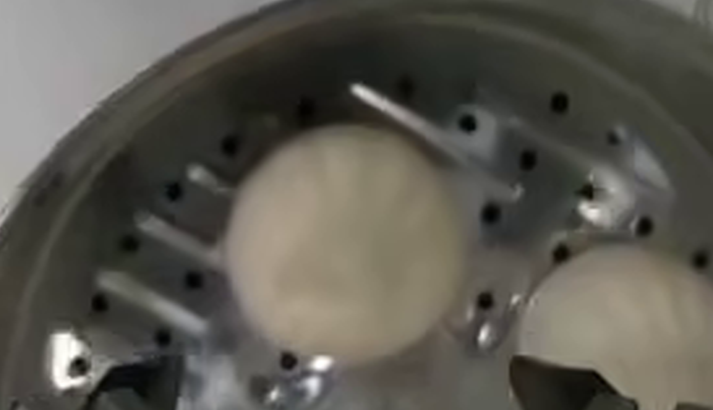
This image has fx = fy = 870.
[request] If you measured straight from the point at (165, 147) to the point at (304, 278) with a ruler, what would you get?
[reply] 6.7 centimeters
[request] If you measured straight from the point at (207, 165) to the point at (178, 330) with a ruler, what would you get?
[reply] 5.7 centimeters
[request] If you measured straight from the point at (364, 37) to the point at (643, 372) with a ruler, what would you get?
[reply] 13.7 centimeters
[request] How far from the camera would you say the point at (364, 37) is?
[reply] 28.7 centimeters
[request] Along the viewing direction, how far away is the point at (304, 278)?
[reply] 25.8 centimeters
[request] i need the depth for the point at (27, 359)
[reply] 27.5 centimeters
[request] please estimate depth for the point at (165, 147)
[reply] 28.2 centimeters
